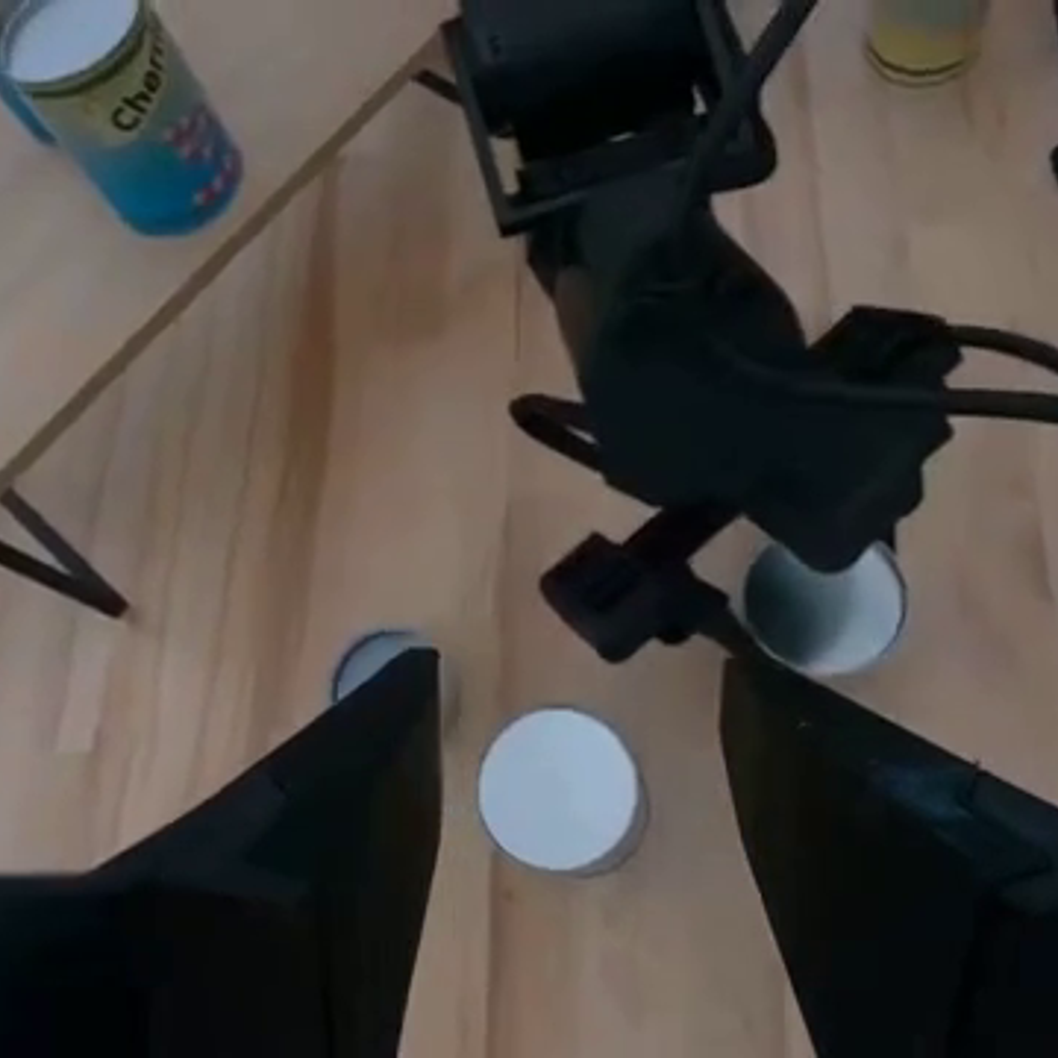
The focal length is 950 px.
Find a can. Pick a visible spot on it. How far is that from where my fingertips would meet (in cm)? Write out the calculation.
Where the fingertips would meet: at (597, 706), depth ≈ 11.0 cm
Can: at (95, 63), depth ≈ 36.9 cm
Forward = object depth − fingertip depth = 36.9 − 11.0 = 25.9 cm
Right of the fingertips ≈ -17.2 cm
Down from the fingertips ≈ -20.6 cm
Distance = √(forward² + right² + down²) = √(25.9² + (-17.2)² + (-20.6)²) = 37.3 cm
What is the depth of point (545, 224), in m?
0.28
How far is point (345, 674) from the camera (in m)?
0.49
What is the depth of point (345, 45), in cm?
48.1
